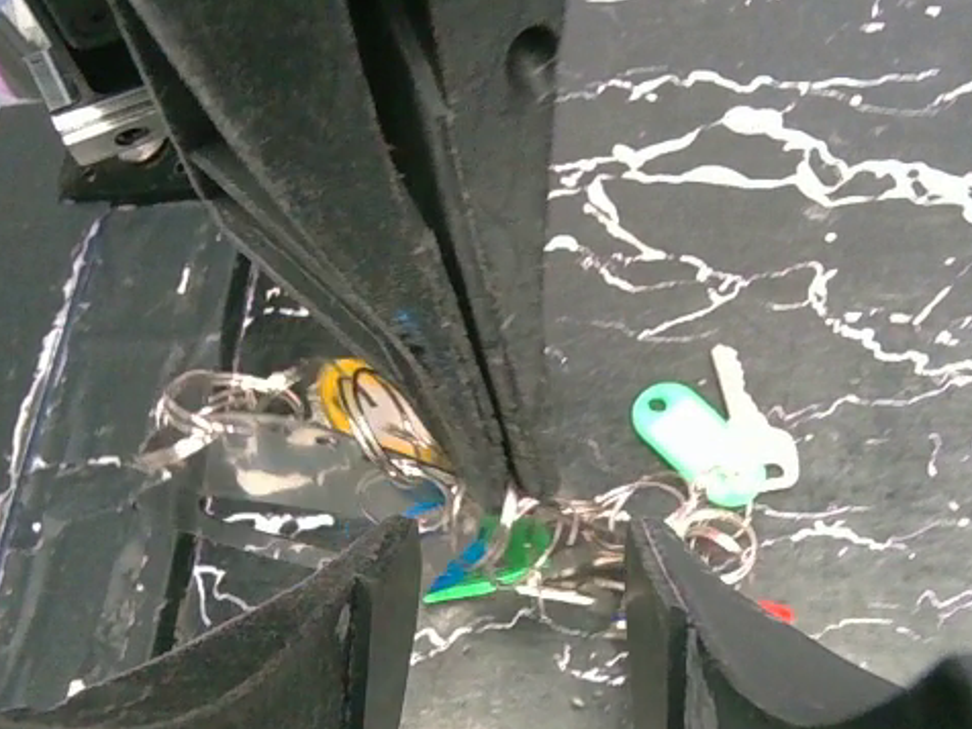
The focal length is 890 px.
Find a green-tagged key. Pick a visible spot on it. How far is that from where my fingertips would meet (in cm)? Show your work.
Where the fingertips would meet: at (516, 534), depth ≈ 14.9 cm
Green-tagged key: at (678, 421), depth ≈ 28.3 cm
Ahead = object depth - fingertip depth = 28.3 - 14.9 = 13.4 cm
Right of the fingertips ≈ 4.5 cm
Down from the fingertips ≈ -2.0 cm
Distance = √(ahead² + right² + down²) = √(13.4² + 4.5² + (-2.0)²) = 14.3 cm
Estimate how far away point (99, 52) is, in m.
0.14
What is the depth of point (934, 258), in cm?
29.5
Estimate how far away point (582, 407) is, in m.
0.29
